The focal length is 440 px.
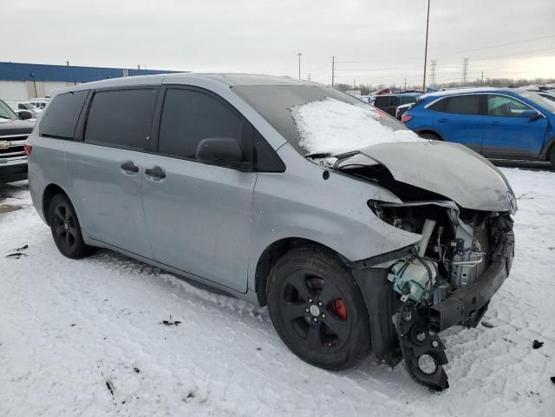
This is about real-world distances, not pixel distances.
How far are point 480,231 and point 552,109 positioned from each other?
731cm

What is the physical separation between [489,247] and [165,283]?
274 cm

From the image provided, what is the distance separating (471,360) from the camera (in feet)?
9.33

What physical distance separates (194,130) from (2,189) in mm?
7298

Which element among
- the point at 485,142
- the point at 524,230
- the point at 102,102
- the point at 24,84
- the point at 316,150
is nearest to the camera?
the point at 316,150

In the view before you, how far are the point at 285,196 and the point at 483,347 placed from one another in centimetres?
170

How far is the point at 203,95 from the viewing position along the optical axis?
3.32 meters

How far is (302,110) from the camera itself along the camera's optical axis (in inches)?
130

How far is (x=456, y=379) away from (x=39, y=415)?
2.43 metres

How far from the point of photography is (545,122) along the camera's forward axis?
8.45 m

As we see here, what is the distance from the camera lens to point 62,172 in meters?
4.48

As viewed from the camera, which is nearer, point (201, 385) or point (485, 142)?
point (201, 385)

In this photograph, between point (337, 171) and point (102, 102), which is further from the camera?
point (102, 102)

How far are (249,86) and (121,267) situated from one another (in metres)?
2.35

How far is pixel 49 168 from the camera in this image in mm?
4637

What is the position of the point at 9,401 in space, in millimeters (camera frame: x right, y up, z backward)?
(-1558, -1124, -2561)

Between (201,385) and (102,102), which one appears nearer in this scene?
(201,385)

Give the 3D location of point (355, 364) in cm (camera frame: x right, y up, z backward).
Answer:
(50, -99, -281)

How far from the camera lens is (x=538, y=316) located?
3.35 meters

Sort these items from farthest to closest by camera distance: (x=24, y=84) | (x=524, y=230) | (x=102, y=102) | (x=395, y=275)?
(x=24, y=84), (x=524, y=230), (x=102, y=102), (x=395, y=275)

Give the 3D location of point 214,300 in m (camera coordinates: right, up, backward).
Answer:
(-0.54, -0.78, -3.75)

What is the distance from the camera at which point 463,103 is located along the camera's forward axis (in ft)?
30.8

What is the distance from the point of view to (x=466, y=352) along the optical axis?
116 inches
